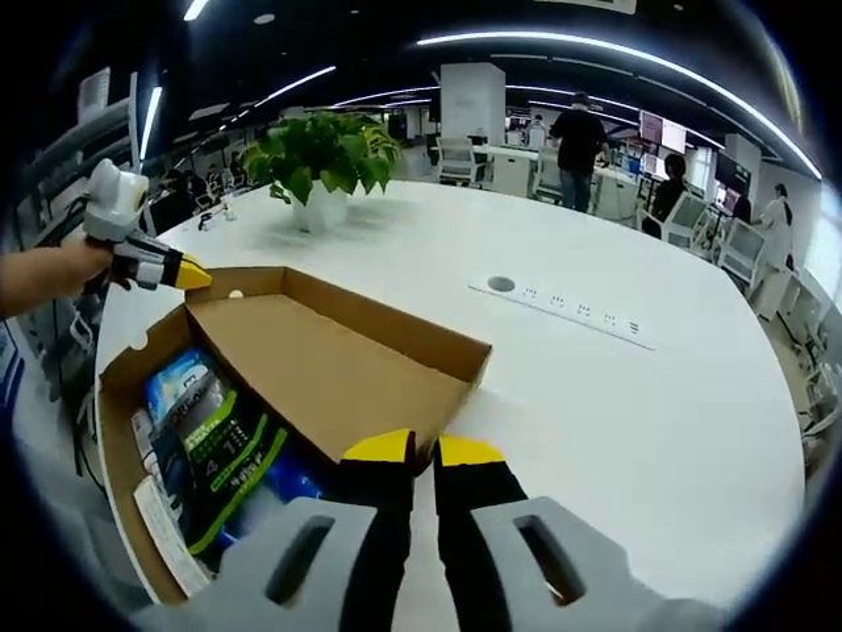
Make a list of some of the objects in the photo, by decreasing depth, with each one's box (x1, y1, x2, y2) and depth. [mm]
- white office chair: [529, 125, 547, 150], 4090 mm
- white office chair: [437, 137, 485, 188], 2920 mm
- white office chair: [533, 147, 563, 204], 2561 mm
- green potted plant: [242, 112, 400, 232], 474 mm
- brown cardboard box: [97, 269, 491, 603], 213 mm
- blue plastic package: [218, 442, 322, 549], 123 mm

